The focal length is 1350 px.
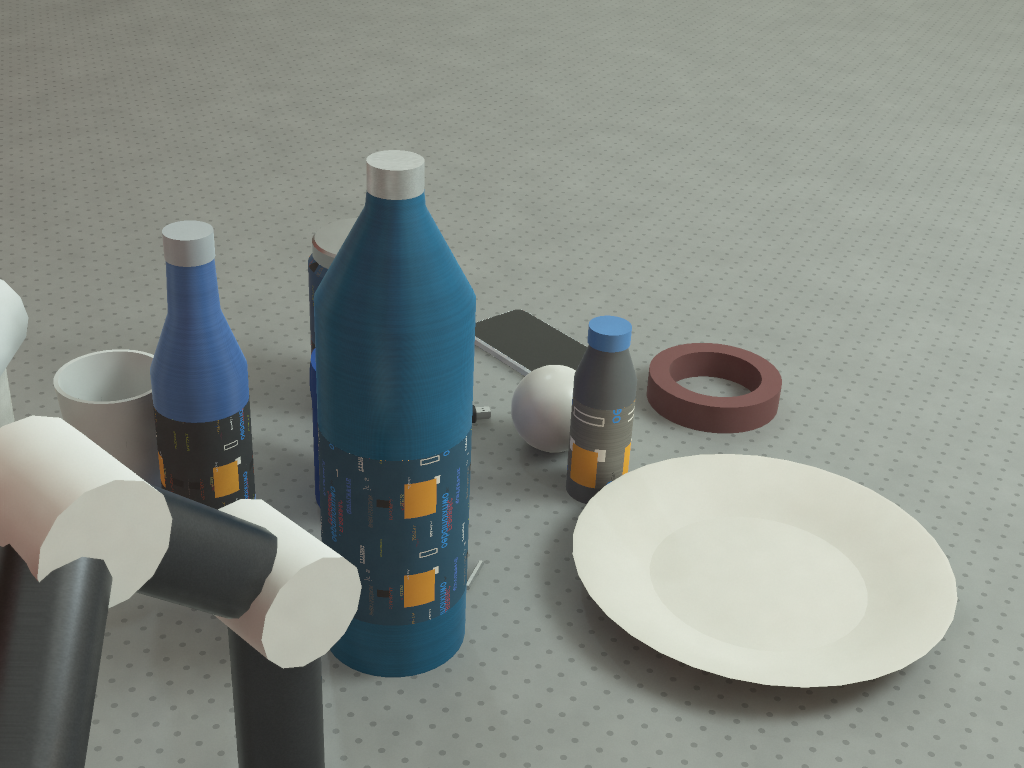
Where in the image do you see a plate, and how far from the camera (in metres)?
[764,570], 0.912 metres

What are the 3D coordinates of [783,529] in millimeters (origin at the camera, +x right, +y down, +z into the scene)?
(192, 103, 954)

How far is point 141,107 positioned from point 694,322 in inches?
32.83

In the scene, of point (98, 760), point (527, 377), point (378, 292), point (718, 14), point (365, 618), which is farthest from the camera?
point (718, 14)

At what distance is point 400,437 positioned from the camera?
0.73 metres

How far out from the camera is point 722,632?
85.4cm

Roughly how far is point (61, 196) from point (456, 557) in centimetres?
83.9

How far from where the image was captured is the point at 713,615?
0.87 m

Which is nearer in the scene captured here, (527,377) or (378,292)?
(378,292)

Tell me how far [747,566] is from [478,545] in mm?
184

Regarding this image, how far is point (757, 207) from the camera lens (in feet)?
4.90

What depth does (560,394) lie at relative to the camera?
99.7 centimetres

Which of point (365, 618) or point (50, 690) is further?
point (365, 618)

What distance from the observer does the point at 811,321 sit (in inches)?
49.34

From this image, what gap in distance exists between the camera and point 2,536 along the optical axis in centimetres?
47.5

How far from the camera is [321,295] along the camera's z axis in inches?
28.26

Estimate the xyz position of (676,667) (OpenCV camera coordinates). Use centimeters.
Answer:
(10.1, 17.4, 82.9)
